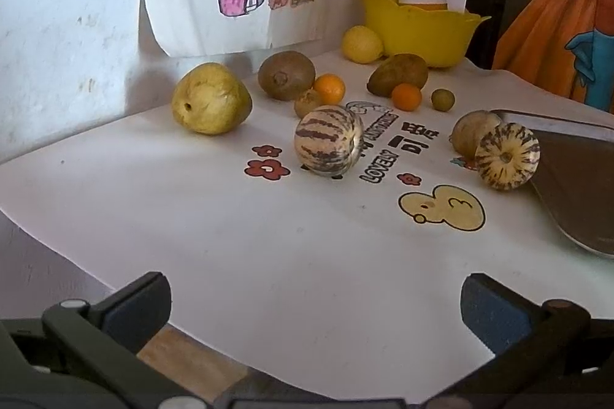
Q1. Which direction, left or right, would you tug the metal tray at (603, 187) to get it nearer the middle of the image? Answer in JSON.
A1. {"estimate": "left"}

Q2. If the picture were rotated 90 degrees to the left, would the yellow pear at (211, 102) sit above or below the lemon at (360, 44)? Answer in JSON.
A2. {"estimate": "below"}

